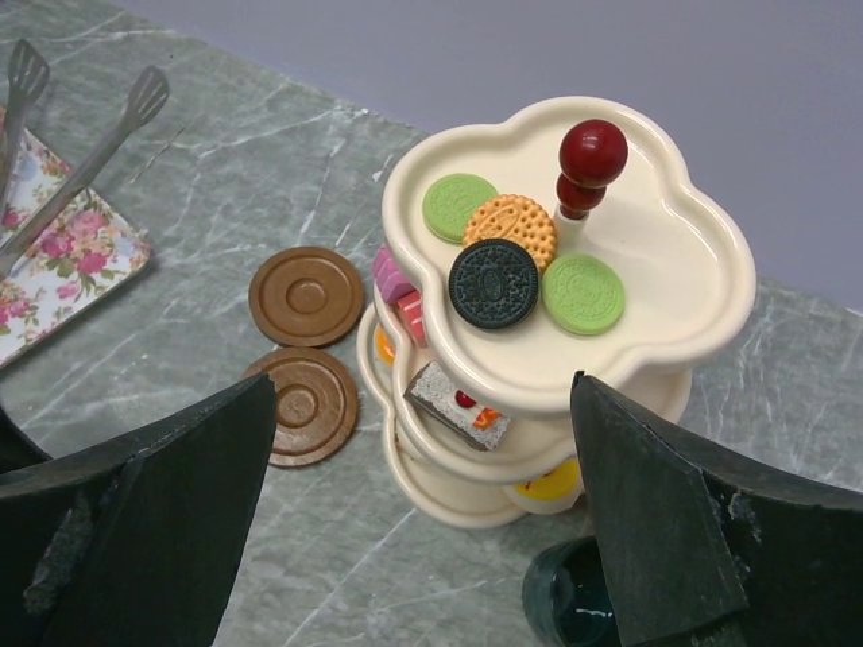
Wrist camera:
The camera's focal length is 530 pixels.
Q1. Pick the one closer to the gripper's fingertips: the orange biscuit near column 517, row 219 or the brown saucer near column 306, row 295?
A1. orange biscuit

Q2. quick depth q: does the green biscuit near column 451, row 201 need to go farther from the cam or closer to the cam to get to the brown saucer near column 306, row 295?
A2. farther

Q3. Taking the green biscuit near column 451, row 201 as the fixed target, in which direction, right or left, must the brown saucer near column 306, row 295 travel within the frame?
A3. right

